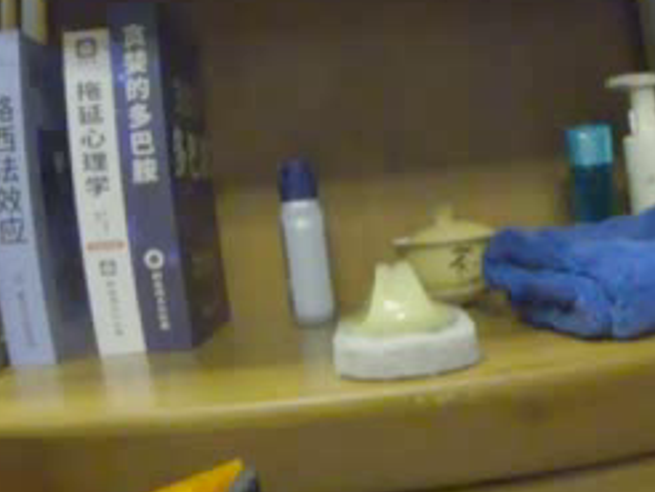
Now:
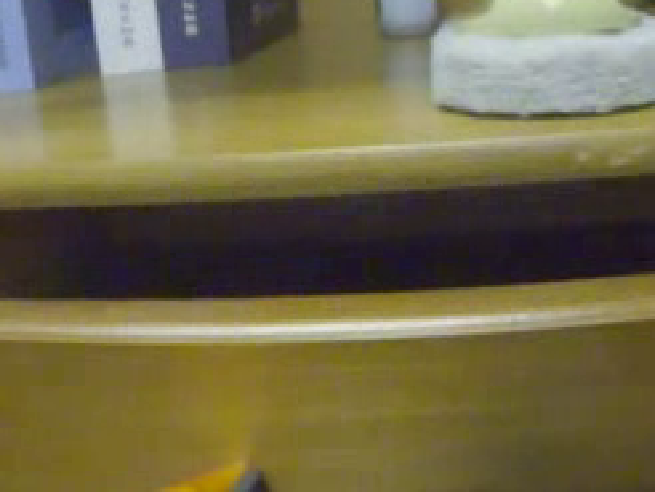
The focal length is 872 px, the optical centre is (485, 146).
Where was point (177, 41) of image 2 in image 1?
[154, 333]
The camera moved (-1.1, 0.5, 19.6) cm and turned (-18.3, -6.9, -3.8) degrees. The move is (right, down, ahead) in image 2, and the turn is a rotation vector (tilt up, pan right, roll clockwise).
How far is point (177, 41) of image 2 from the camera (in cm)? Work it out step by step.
In image 1: (154, 333)
Lens distortion: too large to triangulate
Depth by eye ≈ 39.8 cm
